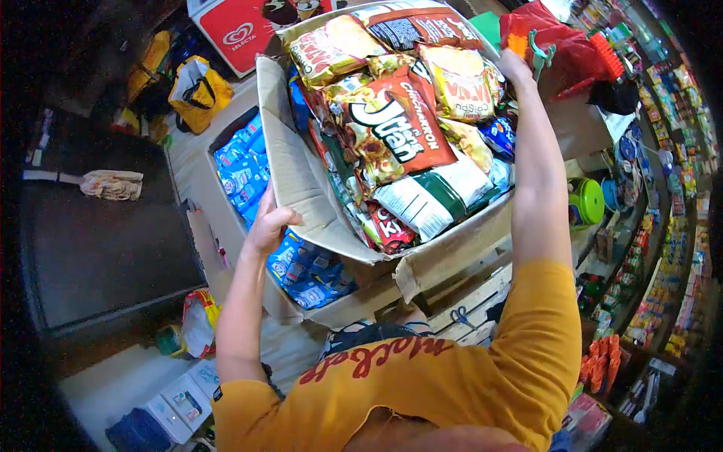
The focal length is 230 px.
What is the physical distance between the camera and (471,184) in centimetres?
29.9

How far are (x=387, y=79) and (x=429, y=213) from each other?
18.3 centimetres

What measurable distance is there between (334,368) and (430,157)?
0.305 m

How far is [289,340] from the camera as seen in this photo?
1.158 metres

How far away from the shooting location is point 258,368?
0.279 meters

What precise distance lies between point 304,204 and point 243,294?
16.8 centimetres

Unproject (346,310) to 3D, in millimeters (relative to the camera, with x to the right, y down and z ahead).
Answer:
(-76, 230, 590)

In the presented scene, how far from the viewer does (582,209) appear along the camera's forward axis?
973 millimetres

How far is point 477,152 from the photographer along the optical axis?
1.006ft

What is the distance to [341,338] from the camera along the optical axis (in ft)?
2.000

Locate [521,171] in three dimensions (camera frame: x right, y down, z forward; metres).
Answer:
(0.201, -0.072, 0.264)

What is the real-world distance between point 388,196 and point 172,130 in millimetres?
1938

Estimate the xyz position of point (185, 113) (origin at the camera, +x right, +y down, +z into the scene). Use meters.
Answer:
(-1.281, -0.752, 1.029)

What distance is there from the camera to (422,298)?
1.086 metres

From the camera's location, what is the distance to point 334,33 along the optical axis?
9.88 inches

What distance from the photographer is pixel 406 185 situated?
0.956ft

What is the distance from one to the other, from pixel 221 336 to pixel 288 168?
0.285 meters

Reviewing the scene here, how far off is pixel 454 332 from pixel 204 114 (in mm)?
1824
